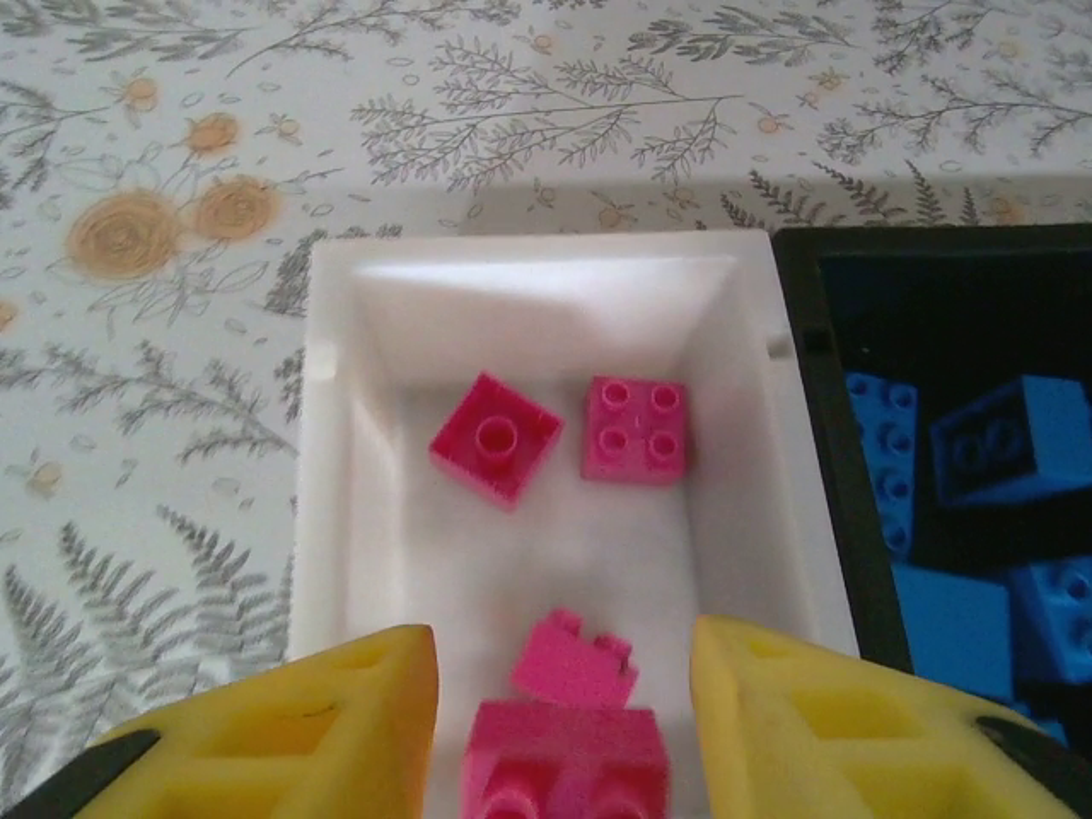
If a strip of tape covers one side edge of the picture far enough to hide the blue brick located at x=1017, y=444 but not the pink lego located at x=499, y=435, which edge is it on: right or left?
Answer:
Right
After turning the printed photo 360 degrees, which side of the pink lego located at x=499, y=435 is the blue brick located at x=1017, y=444 on, right or left?
Answer:
Right
